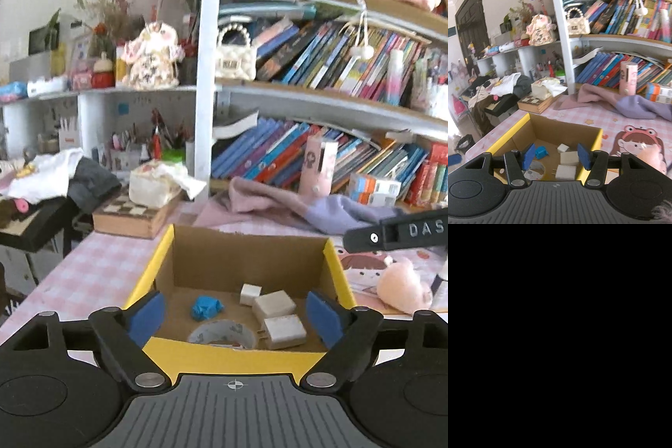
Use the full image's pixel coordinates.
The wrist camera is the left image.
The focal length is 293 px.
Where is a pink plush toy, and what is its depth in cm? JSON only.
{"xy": [405, 286], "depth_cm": 41.3}
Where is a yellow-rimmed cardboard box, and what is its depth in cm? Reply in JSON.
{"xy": [250, 356], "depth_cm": 22.9}
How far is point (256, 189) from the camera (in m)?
0.688
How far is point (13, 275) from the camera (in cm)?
108.2
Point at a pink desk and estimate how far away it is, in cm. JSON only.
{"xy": [106, 255], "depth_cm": 52.5}
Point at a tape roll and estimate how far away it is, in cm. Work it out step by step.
Pixel: (222, 332)
Edge pixels: (193, 330), (255, 335)
Size in the image = √((255 - 193)² + (335 - 330)²) = 62 px
True size ≈ 7.6 cm
Depth = focal length × true size / size in the image = 293 × 7.6 / 62 = 35.9 cm
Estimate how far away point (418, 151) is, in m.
0.735
